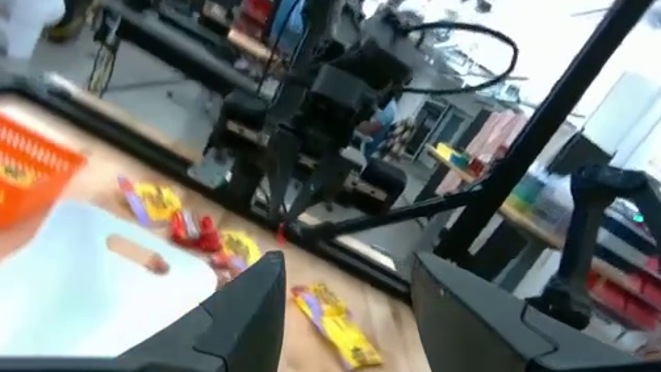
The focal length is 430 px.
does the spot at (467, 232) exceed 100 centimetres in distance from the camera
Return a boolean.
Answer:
False
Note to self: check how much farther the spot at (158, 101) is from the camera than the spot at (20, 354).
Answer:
368.3 centimetres.
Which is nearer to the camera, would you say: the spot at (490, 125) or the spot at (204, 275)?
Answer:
The spot at (204, 275).
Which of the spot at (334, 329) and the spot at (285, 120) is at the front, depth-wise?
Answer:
The spot at (285, 120).
